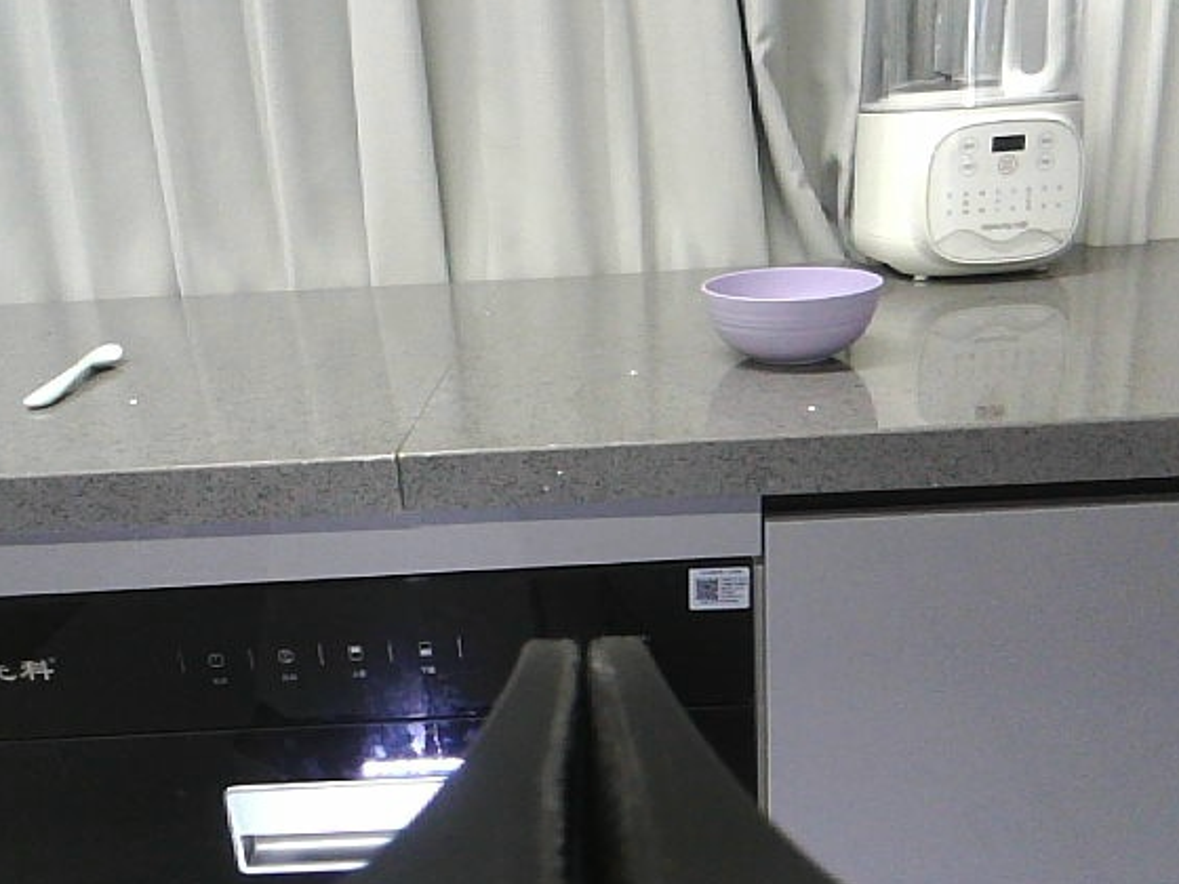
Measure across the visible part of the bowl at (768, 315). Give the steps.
True size ≈ 11.3 cm
Edges: (712, 315), (870, 315)
Size in pixels = 870 - 712 = 158 px
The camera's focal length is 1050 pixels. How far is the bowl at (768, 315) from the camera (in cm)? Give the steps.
Distance = focal length · true size / size in pixels = 1050 · 11.3 / 158 = 75.1 cm
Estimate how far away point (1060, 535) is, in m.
0.68
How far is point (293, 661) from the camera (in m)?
0.72
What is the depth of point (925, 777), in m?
0.74
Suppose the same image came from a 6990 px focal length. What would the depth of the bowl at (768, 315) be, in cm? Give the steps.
Distance = focal length · true size / size in pixels = 6990 · 11.3 / 158 = 499.9 cm
